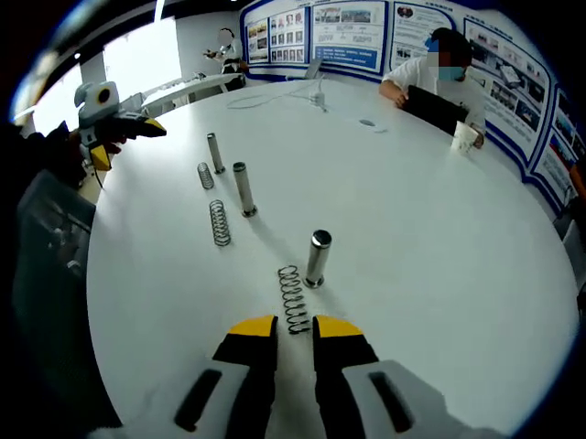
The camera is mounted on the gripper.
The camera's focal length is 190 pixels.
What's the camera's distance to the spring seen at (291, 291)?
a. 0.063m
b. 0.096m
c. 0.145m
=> c
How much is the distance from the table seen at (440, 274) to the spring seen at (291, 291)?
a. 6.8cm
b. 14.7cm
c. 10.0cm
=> b
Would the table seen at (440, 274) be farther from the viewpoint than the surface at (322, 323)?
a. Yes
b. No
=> a
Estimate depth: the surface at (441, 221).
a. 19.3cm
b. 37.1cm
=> a
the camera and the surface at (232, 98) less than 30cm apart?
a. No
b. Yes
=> a
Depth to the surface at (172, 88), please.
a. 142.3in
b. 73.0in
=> b
